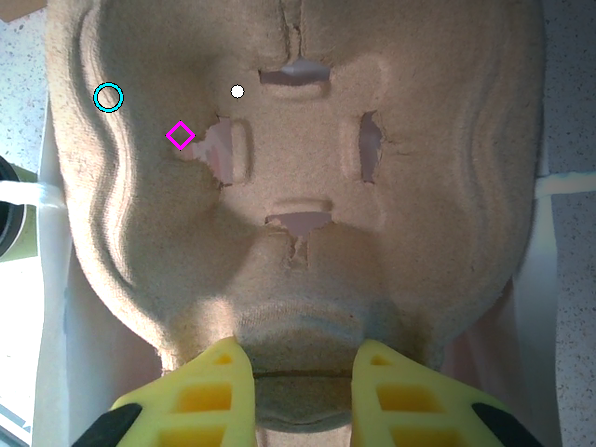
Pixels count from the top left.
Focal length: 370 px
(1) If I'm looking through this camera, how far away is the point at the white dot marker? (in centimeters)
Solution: 10.9
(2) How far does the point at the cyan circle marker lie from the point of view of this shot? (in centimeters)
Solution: 7.9
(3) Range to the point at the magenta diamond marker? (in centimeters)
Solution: 9.7
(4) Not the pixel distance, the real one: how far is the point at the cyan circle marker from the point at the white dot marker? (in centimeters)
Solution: 4.0
